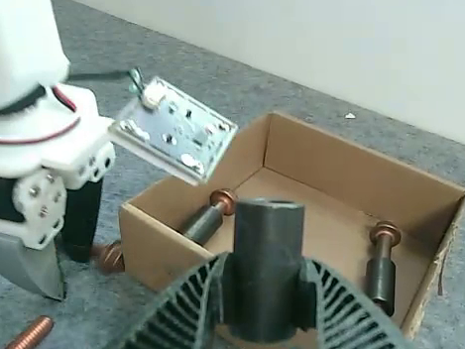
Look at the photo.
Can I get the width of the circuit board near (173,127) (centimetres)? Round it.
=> About 4 centimetres, judging by the image.
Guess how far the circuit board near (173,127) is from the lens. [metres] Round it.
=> Approximately 0.17 metres.
